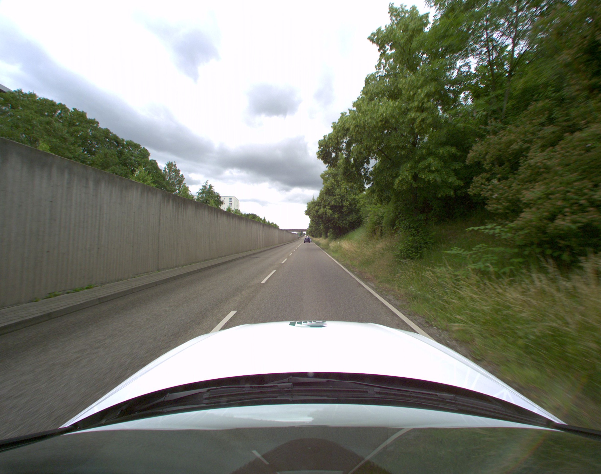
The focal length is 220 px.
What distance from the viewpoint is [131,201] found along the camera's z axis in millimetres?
7633

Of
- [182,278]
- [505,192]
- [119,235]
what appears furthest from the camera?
[182,278]

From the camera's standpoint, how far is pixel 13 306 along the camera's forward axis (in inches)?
177

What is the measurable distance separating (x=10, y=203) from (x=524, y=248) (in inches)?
388

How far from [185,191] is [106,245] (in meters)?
46.5

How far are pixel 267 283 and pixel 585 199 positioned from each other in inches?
279

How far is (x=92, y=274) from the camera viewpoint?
626 centimetres

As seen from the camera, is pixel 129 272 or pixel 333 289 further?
pixel 129 272

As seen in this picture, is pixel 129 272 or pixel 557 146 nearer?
pixel 557 146

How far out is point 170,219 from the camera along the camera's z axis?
32.3 feet

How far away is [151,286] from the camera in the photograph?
23.5 ft

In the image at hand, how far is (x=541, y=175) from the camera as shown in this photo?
12.0 feet

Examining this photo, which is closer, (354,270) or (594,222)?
(594,222)

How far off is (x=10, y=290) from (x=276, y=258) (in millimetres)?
12830

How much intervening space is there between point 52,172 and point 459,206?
13.5 m

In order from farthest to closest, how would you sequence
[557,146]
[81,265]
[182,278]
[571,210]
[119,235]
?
[182,278]
[119,235]
[81,265]
[557,146]
[571,210]

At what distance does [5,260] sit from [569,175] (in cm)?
1010

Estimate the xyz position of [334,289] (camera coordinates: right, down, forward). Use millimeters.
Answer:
(867, 1547, 6496)

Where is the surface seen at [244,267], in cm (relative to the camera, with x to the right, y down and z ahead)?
(-309, 164, 1155)

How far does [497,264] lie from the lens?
4642mm

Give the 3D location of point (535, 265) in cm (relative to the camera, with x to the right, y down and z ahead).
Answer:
(415, 52, 404)

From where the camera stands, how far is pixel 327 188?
1055 inches

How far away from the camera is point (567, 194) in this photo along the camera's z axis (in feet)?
10.9
